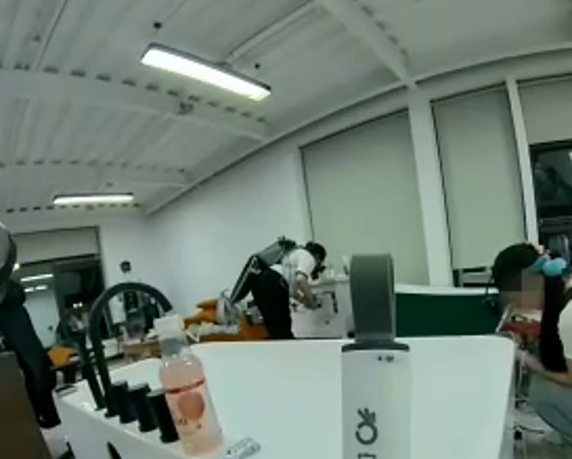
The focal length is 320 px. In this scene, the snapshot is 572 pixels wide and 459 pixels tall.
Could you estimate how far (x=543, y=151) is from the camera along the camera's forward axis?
2.456 metres

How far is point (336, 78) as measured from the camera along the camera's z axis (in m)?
3.398

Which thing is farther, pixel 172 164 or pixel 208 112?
pixel 172 164

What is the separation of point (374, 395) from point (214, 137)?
15.165 ft

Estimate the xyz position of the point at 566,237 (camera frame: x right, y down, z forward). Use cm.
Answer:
(251.7, -11.7, 224.6)

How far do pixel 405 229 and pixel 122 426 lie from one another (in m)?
3.166

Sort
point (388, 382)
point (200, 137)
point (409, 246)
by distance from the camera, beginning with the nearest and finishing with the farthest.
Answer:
point (388, 382)
point (409, 246)
point (200, 137)

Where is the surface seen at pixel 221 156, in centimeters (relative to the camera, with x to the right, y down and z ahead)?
(-93.1, -105.5, 485.8)

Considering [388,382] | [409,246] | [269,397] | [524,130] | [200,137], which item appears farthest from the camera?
[200,137]

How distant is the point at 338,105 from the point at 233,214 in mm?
2152

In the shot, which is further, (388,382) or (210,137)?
(210,137)

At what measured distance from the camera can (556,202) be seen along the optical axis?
7.693 ft

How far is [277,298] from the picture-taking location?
2.596m

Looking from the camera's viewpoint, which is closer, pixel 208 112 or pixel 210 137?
pixel 208 112

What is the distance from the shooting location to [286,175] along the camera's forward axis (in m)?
4.270

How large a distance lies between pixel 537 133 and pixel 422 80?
1280 mm

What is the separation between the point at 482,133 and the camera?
282.2 centimetres

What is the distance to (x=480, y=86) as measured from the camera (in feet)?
9.235

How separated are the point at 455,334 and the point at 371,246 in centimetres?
151.8

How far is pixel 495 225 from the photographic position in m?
2.667

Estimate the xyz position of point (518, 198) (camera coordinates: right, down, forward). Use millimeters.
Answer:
(2108, -439, 2542)

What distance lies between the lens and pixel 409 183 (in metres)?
3.270

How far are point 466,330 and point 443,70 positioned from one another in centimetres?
247.6
